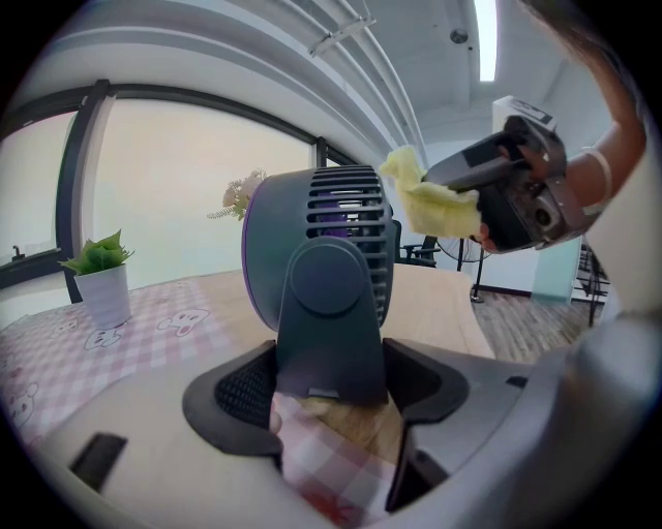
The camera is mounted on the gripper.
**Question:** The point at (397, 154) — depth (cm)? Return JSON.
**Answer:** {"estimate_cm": 11.9}

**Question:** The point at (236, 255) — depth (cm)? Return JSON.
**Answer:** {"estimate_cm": 91.3}

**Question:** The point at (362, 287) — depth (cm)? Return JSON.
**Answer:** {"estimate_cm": 7.9}

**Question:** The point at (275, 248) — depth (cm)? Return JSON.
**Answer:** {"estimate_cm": 9.1}

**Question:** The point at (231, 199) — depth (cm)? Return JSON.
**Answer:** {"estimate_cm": 37.6}

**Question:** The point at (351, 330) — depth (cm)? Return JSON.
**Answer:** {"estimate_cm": 8.4}

